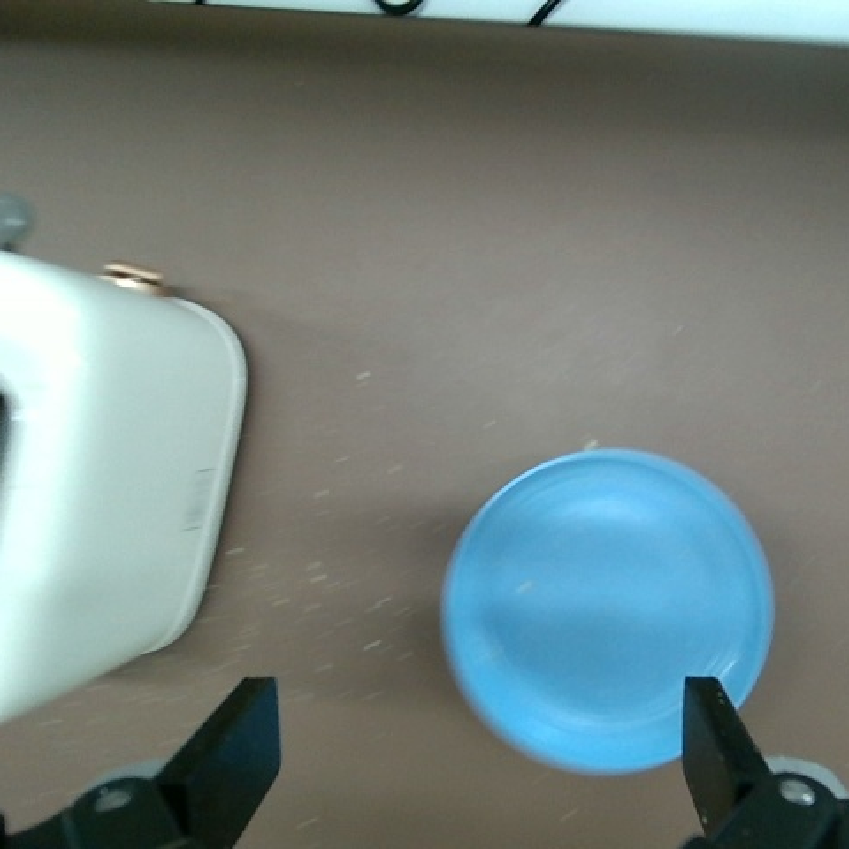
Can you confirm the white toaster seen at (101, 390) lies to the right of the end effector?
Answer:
No.
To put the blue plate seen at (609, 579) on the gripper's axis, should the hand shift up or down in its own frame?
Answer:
down
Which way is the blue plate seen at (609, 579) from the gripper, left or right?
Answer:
right
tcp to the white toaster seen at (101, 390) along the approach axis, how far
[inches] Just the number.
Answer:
6.0
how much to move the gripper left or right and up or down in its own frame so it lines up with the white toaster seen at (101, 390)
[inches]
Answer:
7.2 left, 2.7 up
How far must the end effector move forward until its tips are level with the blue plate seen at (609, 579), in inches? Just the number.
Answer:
10.6
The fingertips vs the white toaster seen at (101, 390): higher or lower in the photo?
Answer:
Lower.
